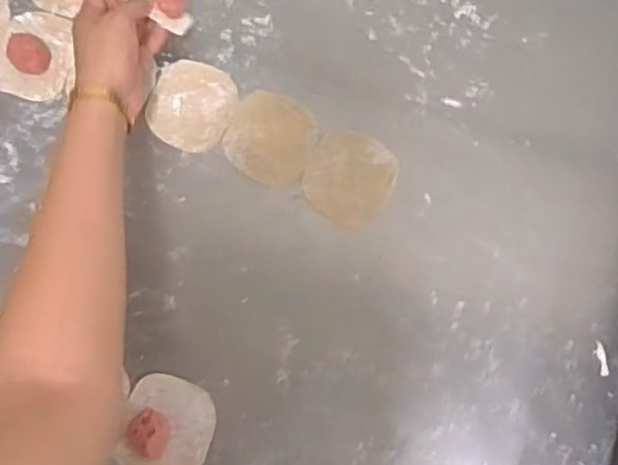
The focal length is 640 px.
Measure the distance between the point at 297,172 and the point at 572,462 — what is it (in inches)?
12.95

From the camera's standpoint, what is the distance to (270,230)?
550mm

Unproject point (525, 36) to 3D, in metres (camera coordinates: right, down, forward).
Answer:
(0.199, -0.180, 0.608)

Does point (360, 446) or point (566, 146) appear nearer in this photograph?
point (360, 446)

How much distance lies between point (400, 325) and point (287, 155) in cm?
17.6

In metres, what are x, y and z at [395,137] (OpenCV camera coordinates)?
(0.076, -0.084, 0.575)

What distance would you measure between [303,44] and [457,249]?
0.232 m

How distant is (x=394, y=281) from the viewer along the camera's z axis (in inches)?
21.47

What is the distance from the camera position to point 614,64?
0.611 meters

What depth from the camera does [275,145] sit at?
569mm

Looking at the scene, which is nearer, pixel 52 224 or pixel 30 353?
pixel 30 353

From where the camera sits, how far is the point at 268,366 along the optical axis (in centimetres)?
52.4

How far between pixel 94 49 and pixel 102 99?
0.150ft

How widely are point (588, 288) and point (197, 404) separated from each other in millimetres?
343

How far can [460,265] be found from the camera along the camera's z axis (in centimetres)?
55.1

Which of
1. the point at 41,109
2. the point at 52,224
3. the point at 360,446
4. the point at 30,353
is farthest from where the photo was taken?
the point at 41,109

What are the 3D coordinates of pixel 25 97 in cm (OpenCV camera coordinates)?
(-25.6, -12.2, 57.2)

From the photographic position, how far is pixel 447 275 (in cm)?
54.8

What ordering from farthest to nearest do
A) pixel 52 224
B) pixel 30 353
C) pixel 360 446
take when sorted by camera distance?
pixel 360 446, pixel 52 224, pixel 30 353

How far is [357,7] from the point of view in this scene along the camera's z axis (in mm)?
602

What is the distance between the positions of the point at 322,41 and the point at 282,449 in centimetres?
36.1

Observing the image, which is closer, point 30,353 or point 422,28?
point 30,353

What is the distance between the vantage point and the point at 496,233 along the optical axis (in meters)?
0.559
